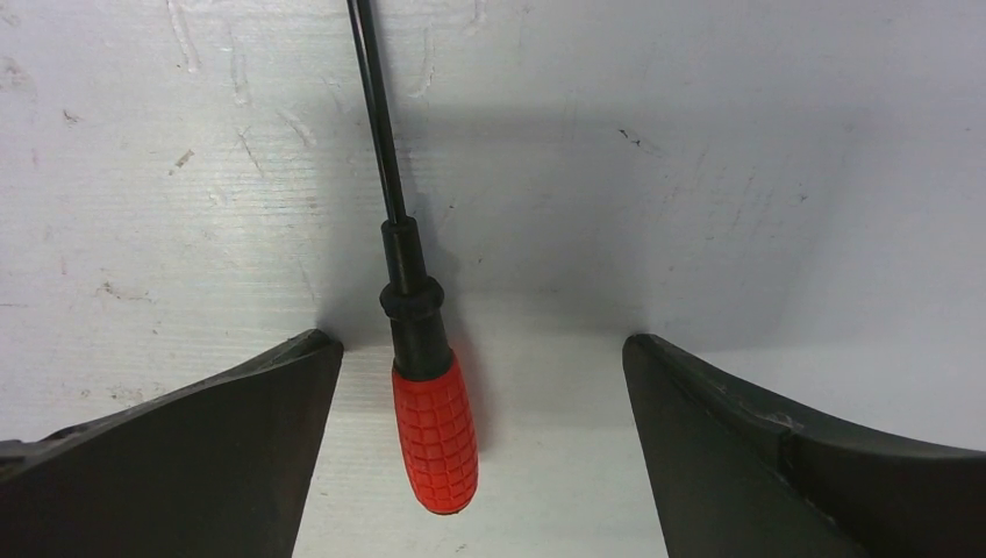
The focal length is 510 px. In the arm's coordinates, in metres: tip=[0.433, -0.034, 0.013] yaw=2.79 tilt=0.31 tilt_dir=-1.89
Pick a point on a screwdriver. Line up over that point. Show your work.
Screwdriver: at (436, 430)
Going straight down, the gripper lands at: (478, 340)
Error right in the image: about -0.012 m
Error up in the image: about -0.017 m
Image right, in the arm's axes = (cos(yaw), sin(yaw)) = (cos(2.79), sin(2.79)) = (-0.939, 0.344)
Image up, in the arm's axes = (-sin(yaw), cos(yaw)) = (-0.344, -0.939)
Move = error right * image right + error up * image up = -0.012 * (-0.939, 0.344) + (-0.017) * (-0.344, -0.939) = (0.017, 0.012) m
Goal = tip + move = (0.433, -0.034) + (0.017, 0.012) = (0.450, -0.022) m
Distance to move = sqrt(0.017^2 + 0.012^2) = 0.021 m
Lined up to begin with (within 0.02 m)? 0.021 >= 0.02, so no
